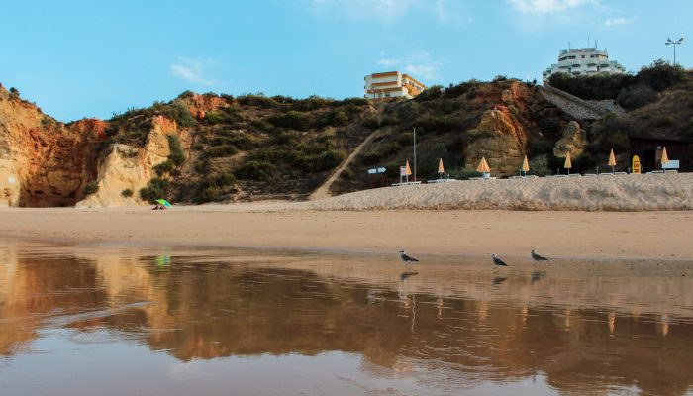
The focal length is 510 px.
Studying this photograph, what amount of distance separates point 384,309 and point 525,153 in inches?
1171

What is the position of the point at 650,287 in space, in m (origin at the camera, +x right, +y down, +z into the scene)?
(4.47, 1.32, 7.50)

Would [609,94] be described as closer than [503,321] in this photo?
No

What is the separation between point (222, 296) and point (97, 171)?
3258 cm

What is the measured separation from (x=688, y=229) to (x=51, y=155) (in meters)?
38.3

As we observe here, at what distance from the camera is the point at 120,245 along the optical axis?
1484 centimetres

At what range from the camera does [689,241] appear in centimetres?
1138

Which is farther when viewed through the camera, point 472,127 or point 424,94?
point 424,94

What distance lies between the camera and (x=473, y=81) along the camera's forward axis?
1761 inches

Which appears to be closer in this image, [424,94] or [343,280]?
[343,280]

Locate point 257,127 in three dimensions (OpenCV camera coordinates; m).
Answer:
(-7.68, -6.14, 44.28)

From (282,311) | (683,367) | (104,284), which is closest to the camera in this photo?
(683,367)

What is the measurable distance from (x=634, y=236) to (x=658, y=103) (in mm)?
29766

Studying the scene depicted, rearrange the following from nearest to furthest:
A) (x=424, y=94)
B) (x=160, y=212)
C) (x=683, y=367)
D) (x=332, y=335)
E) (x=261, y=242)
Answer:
1. (x=683, y=367)
2. (x=332, y=335)
3. (x=261, y=242)
4. (x=160, y=212)
5. (x=424, y=94)

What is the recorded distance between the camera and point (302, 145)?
40.6m

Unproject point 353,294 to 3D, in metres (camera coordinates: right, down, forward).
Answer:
(0.10, 1.35, 7.14)

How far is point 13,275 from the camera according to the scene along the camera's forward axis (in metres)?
8.91

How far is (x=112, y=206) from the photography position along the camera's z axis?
105ft

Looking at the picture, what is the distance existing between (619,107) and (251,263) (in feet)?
140

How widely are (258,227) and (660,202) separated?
13.2 m

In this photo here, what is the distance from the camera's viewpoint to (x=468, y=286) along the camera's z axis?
778cm

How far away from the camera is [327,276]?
350 inches

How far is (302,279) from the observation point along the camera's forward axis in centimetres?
852
